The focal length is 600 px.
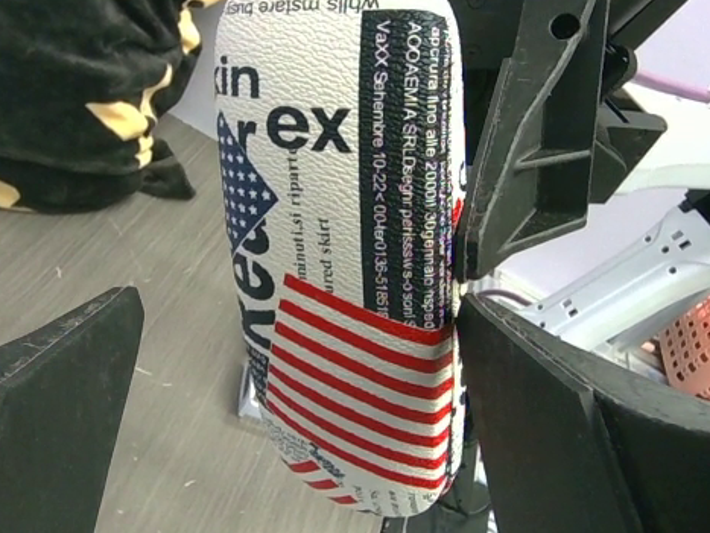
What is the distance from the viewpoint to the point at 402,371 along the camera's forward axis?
152 millimetres

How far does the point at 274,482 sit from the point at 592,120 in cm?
45.2

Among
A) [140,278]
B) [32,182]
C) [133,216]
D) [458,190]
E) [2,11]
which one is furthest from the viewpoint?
[133,216]

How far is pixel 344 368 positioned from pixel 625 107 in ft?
0.835

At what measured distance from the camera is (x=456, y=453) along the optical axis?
0.174m

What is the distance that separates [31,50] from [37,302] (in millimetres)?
234

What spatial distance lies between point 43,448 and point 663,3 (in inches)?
11.73

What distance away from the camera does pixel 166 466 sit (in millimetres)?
506

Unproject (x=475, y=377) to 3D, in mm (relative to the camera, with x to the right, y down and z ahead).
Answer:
(26, 24, 136)

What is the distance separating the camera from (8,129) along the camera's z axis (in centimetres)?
51.7

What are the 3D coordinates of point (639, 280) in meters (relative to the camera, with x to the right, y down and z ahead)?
(0.236, 0.011, 0.515)

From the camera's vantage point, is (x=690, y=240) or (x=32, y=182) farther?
(x=32, y=182)

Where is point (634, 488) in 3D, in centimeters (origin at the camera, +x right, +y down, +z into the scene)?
(3.3, 2.6, 7.3)

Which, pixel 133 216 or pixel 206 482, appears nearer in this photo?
pixel 206 482

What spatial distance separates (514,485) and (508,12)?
153 millimetres

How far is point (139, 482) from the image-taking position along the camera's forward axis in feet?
1.600

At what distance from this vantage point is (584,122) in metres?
0.193

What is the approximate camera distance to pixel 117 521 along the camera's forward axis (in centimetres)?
46.1

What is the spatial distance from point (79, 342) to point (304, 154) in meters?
0.063

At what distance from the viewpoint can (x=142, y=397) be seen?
535 millimetres

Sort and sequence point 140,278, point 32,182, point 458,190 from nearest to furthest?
point 458,190 < point 32,182 < point 140,278

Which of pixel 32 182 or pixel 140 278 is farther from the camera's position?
pixel 140 278

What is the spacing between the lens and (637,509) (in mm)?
73
